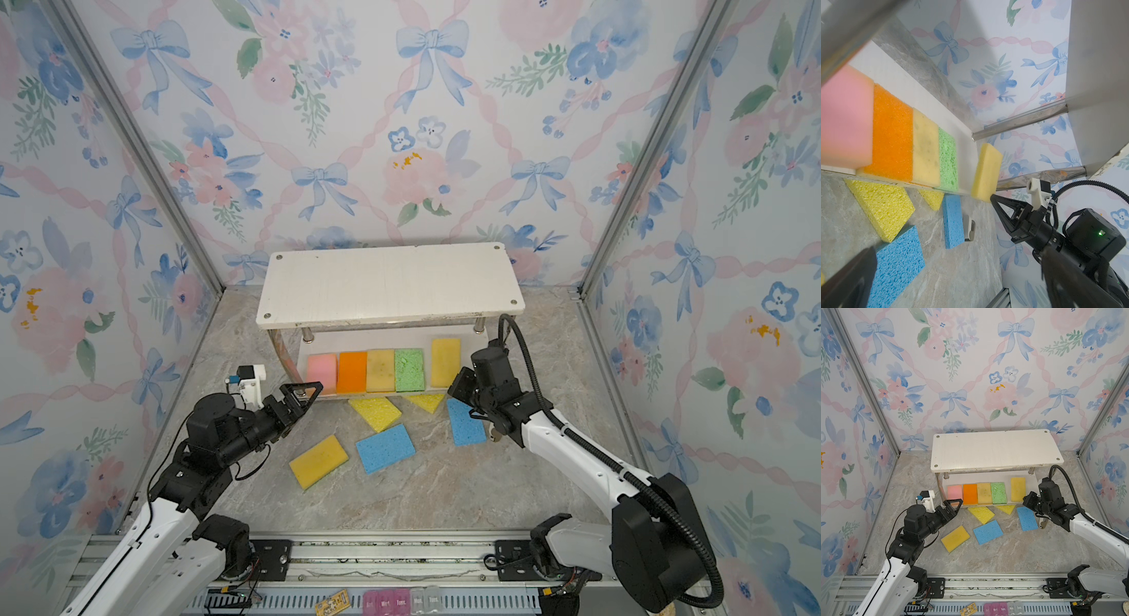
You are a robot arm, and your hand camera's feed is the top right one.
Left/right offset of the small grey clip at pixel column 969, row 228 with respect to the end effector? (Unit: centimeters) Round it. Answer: 3 cm right.
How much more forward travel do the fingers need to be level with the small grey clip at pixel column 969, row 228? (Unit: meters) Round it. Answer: 0.29 m.
